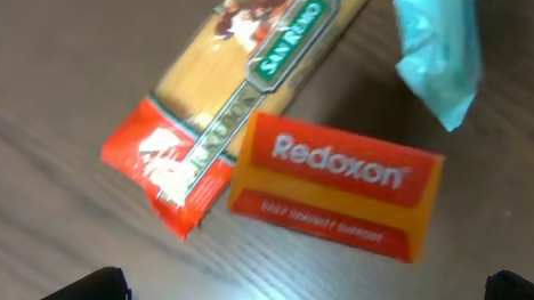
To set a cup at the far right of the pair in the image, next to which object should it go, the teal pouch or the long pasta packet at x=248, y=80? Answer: the teal pouch
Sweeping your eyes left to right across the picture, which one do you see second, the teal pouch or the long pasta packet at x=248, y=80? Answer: the teal pouch
